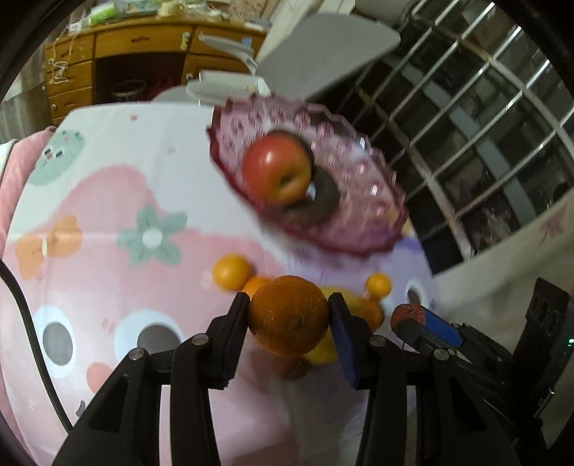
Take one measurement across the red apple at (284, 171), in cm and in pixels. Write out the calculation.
Physical size ≈ 6.9 cm
Edges: (242, 159), (311, 180)
Size in pixels = √((311 − 242)² + (180 − 159)²) = 72 px
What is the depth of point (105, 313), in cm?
13.7
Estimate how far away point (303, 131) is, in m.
0.32
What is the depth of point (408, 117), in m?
0.48
